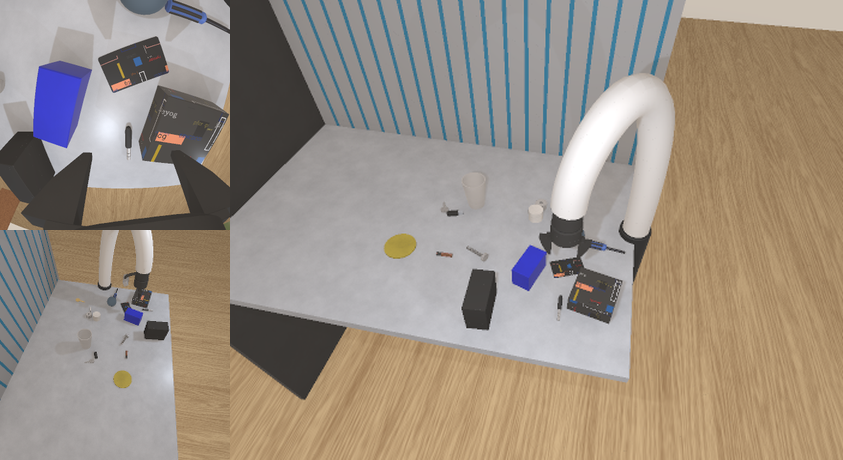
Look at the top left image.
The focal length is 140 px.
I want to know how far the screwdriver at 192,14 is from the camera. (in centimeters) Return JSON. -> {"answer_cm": 13}
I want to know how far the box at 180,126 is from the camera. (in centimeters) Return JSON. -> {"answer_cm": 17}
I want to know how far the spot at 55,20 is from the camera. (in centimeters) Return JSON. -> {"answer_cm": 16}
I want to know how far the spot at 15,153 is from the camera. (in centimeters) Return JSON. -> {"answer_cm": 18}
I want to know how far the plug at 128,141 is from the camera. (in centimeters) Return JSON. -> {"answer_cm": 23}
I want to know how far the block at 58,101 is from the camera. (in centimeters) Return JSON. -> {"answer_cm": 14}
